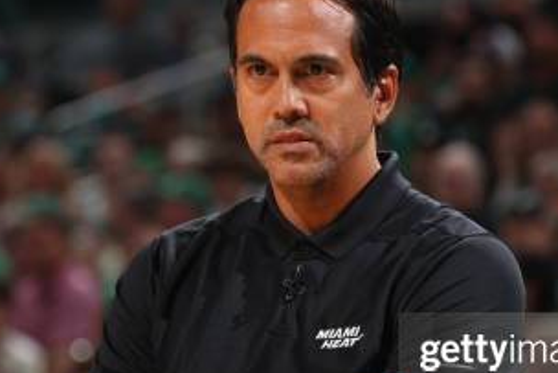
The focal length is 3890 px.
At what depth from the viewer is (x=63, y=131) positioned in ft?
74.6

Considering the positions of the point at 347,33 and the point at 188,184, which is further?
the point at 188,184

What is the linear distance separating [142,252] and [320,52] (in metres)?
0.58

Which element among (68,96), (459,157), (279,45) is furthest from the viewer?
(68,96)

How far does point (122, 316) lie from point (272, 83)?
0.48m

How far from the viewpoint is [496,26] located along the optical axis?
68.5 feet

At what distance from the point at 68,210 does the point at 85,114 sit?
13.3 ft

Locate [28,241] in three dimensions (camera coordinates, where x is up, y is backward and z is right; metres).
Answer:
(-0.25, -17.39, -1.12)

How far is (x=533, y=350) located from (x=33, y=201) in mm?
13024

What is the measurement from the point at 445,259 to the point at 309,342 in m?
0.22

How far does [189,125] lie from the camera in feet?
74.1

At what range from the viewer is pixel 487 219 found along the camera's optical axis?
16.2 m

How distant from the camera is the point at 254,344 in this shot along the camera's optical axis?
18.1 feet

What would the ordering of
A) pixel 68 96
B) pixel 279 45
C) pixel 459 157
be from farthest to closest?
pixel 68 96 → pixel 459 157 → pixel 279 45

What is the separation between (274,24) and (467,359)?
0.57 meters

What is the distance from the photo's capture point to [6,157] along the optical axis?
2103 cm

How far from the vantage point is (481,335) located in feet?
17.7

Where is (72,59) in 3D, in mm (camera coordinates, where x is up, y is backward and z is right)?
(811, -24958, -1323)

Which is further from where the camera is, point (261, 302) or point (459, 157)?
point (459, 157)

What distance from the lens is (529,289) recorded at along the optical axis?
1431 centimetres

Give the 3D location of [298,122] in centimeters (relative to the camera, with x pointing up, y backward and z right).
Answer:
(9, -553, 3)

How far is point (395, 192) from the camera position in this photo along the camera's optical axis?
18.8 feet
